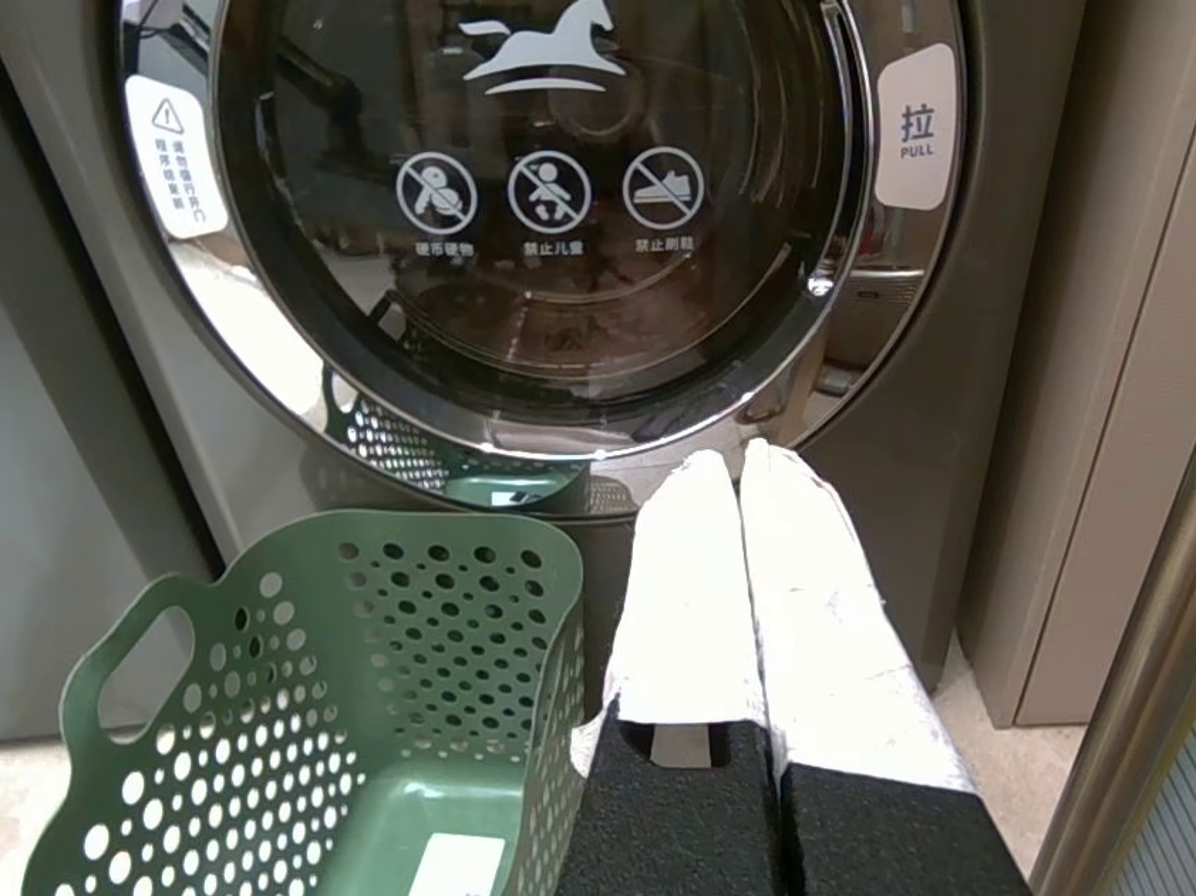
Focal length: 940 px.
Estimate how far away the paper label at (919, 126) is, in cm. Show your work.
Physical size ≈ 5.2 cm
Edges: (879, 125), (960, 128)
Size in the image = √((960 - 879)² + (128 - 125)²) = 81 px
Depth = focal length · physical size / size in the image = 940 · 5.2 / 81 = 60.3 cm
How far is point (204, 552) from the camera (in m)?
0.860
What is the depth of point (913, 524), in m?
0.784
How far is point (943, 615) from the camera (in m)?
0.872
